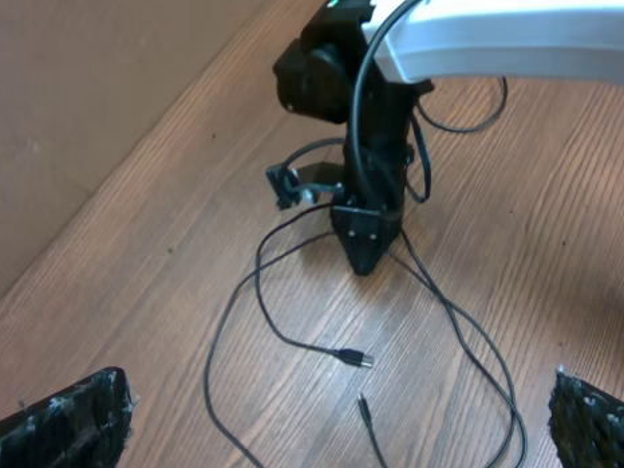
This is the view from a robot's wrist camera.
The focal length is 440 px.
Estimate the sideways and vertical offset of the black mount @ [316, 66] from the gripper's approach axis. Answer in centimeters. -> You'd move 2.2 cm left and 4.7 cm up.
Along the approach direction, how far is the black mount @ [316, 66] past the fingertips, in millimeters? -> About 270 mm, forward only.
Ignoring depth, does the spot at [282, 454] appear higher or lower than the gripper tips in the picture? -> The spot at [282, 454] is lower in the picture.
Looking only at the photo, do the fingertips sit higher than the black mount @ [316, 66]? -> No.
